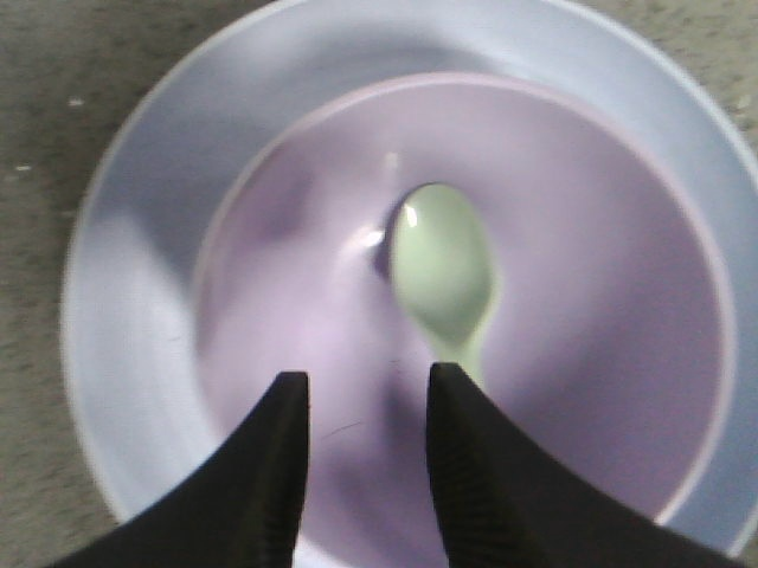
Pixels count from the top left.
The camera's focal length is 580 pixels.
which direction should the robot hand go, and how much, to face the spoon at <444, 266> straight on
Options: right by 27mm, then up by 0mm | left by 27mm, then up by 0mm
right by 27mm, then up by 0mm
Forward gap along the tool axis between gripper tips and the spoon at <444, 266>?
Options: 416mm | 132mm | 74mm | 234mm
74mm
